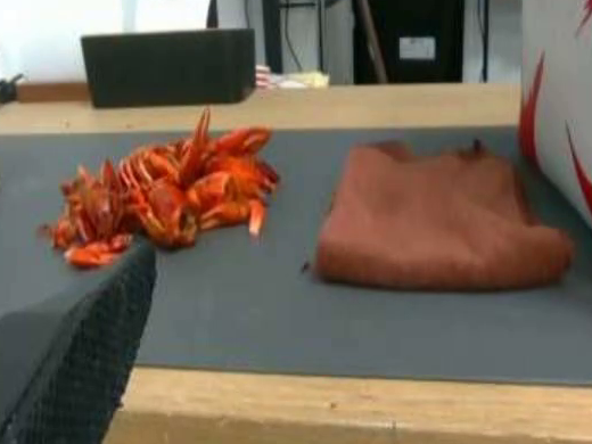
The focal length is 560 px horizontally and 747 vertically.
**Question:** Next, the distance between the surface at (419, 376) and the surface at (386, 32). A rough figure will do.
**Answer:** 281 centimeters

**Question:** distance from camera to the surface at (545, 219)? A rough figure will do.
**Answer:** 39 centimeters

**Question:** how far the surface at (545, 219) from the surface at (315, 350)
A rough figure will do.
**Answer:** 21 centimeters

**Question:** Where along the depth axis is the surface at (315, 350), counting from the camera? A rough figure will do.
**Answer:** 28 centimeters

